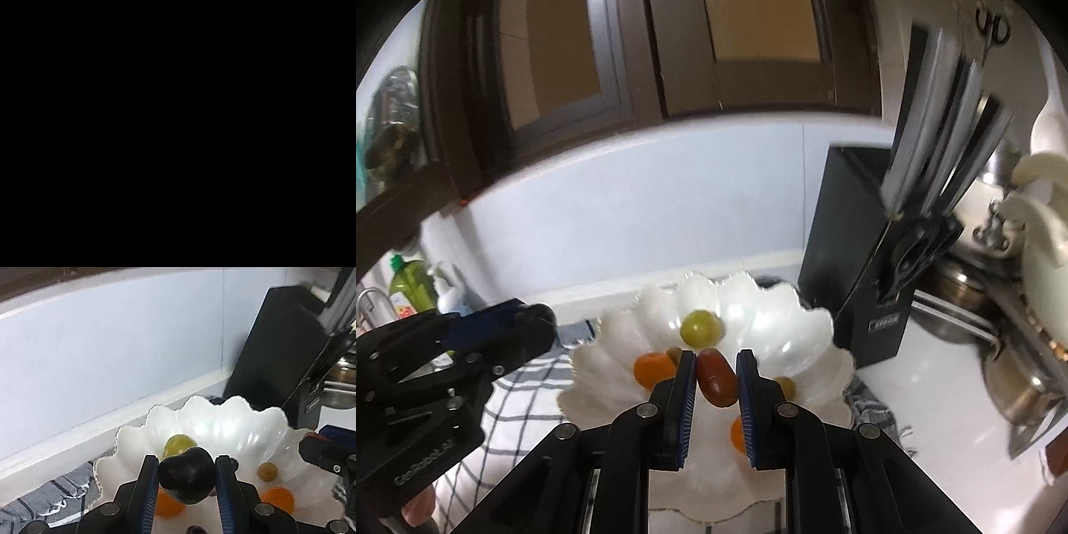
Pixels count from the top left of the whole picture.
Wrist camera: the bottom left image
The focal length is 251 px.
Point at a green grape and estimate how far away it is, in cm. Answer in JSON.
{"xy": [178, 444], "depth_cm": 32.4}
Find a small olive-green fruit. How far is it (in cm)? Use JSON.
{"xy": [268, 471], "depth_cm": 31.0}
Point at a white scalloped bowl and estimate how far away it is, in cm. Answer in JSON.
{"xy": [230, 423], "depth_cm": 36.7}
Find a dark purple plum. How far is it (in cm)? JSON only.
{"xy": [188, 475], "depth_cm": 11.3}
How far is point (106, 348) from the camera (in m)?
0.318
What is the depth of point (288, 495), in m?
0.260
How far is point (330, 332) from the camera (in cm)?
25.2
